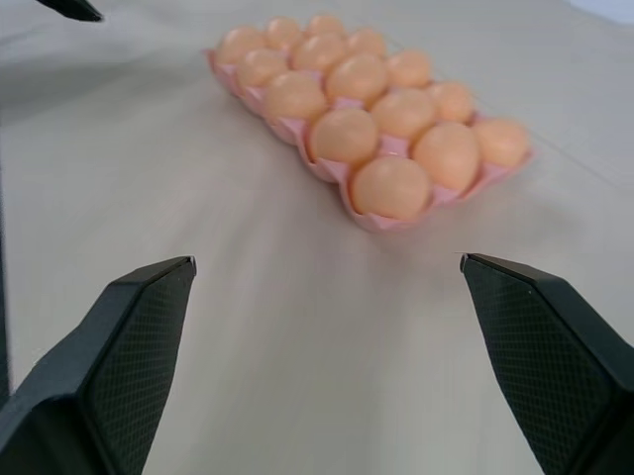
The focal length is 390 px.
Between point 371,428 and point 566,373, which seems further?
point 371,428

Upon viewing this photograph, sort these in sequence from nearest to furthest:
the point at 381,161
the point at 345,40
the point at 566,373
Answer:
the point at 566,373
the point at 381,161
the point at 345,40

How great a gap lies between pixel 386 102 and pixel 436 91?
39mm

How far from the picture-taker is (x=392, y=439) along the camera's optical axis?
0.506ft

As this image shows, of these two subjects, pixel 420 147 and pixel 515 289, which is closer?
pixel 515 289

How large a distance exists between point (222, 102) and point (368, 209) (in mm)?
180

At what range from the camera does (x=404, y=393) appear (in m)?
0.166

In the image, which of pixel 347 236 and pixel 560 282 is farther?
pixel 347 236

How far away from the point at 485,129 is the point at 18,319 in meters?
0.275

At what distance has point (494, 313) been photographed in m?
0.087

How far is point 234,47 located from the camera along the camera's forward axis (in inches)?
11.73

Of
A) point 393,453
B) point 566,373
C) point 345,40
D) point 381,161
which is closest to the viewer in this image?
point 566,373

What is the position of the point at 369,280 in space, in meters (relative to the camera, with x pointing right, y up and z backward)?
(0.032, -0.023, -0.212)

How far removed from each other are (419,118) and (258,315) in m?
0.153

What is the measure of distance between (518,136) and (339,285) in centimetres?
14.7

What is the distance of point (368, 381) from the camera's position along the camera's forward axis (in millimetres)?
171

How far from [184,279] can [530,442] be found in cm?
8.1

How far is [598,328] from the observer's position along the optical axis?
63 millimetres

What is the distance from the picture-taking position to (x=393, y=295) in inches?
8.12

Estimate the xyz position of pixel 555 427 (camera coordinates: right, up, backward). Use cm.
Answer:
(4.1, -3.2, -6.5)

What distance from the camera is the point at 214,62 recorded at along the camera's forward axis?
0.305 meters

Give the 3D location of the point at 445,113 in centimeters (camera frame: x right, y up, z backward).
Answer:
(8.7, 8.1, -25.5)

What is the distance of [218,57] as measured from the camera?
299 millimetres
